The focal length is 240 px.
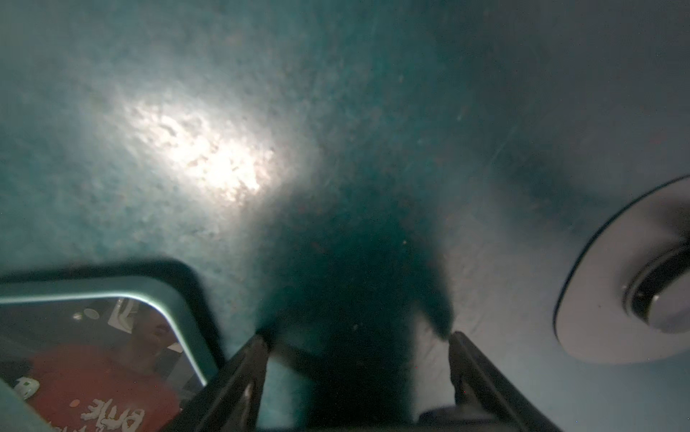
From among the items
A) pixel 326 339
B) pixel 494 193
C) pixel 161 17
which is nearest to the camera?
pixel 161 17

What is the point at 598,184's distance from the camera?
0.252ft

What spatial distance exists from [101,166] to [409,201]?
0.09m

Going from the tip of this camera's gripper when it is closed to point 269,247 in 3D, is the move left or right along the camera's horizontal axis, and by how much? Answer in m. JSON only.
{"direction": "left", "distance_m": 0.027}

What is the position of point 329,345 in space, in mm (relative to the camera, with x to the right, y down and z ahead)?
(-11, 52, 99)

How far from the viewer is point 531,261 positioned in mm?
88

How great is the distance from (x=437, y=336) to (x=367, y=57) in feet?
0.32

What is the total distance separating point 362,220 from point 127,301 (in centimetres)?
7.7

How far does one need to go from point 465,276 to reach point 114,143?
4.54 inches

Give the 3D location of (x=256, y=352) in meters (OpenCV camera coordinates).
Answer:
(-0.036, 0.049, 0.088)

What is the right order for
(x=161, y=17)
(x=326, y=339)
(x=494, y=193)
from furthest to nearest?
(x=326, y=339)
(x=494, y=193)
(x=161, y=17)

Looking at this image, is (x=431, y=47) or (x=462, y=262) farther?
(x=462, y=262)

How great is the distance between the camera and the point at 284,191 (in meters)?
0.07

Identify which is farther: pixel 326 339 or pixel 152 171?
pixel 326 339

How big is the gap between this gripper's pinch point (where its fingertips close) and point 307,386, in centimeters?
3.4

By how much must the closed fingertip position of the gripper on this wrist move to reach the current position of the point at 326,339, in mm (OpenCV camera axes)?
(-11, -1, 4)

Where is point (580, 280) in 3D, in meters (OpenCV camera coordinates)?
(0.085, 0.026, 0.092)

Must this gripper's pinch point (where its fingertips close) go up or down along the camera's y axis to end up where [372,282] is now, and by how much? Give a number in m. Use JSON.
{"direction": "up", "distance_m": 0.026}

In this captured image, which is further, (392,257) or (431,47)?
(392,257)

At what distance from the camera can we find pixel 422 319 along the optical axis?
0.315ft

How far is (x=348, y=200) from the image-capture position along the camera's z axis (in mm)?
76

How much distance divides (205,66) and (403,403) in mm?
146

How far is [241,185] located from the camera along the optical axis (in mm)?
72

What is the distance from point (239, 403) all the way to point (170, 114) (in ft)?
0.29

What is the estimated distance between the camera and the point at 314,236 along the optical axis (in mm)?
80

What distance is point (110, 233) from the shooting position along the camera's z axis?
0.250ft

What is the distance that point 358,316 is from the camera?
0.308ft
